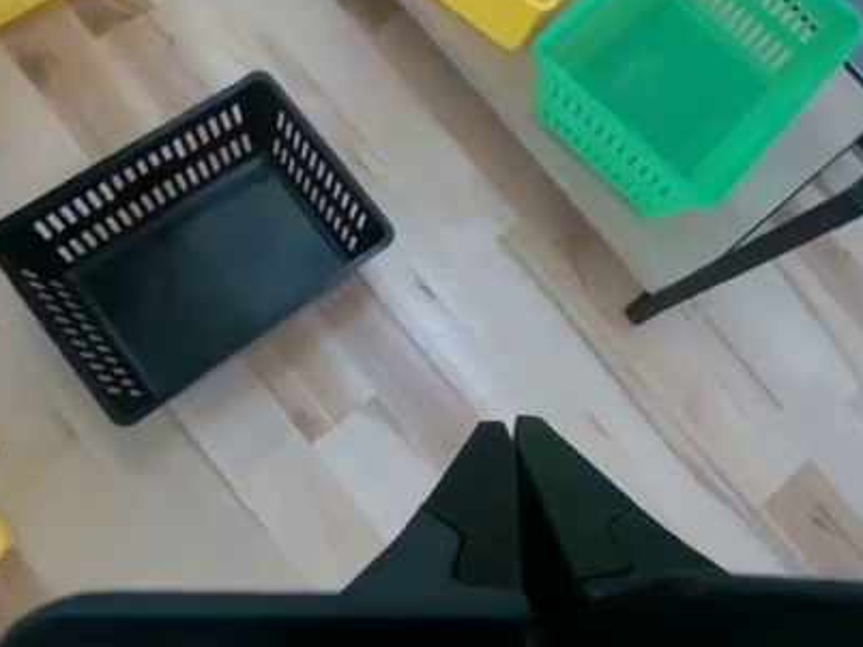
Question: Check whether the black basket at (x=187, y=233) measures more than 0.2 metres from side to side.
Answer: nope

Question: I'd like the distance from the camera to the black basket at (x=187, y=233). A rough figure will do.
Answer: 38 centimetres

